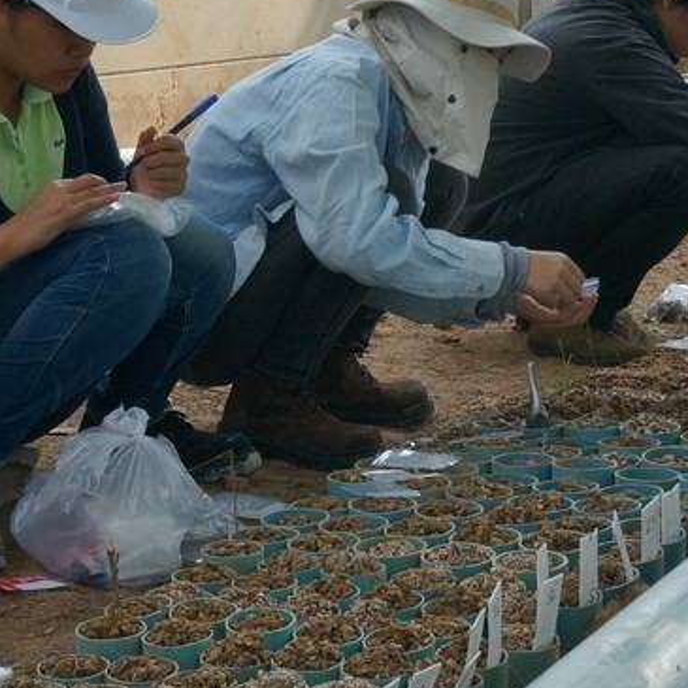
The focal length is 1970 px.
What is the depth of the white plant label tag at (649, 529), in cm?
277.1
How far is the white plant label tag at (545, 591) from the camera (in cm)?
232.2
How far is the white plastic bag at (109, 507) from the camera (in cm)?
306.2
